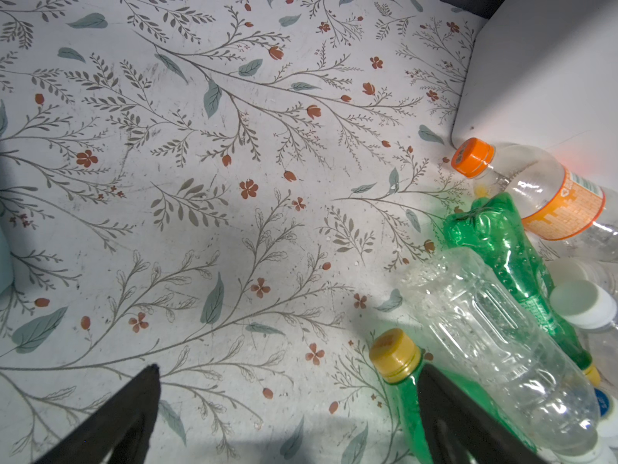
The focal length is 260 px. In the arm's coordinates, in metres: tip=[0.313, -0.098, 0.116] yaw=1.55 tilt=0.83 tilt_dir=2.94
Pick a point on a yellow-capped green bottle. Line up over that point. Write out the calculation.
Yellow-capped green bottle: pixel (404, 402)
Where the gripper would land: (258, 357)
Error right in the picture ≈ 0.093 m
Error up in the picture ≈ -0.024 m
Picture right, in the arm's axes = (cos(yaw), sin(yaw)) = (cos(1.55), sin(1.55)) = (0.021, 1.000)
Picture up, in the arm's axes = (-sin(yaw), cos(yaw)) = (-1.000, 0.021)
Move = error right * picture right + error up * picture up = 0.093 * (0.021, 1.000) + (-0.024) * (-1.000, 0.021) = (0.026, 0.092) m
Goal = tip + move = (0.313, -0.098) + (0.026, 0.092) = (0.339, -0.006) m
Distance to move = sqrt(0.026^2 + 0.092^2) = 0.096 m
Lined up before moving (within 0.02 m)? 0.096 >= 0.02, so no
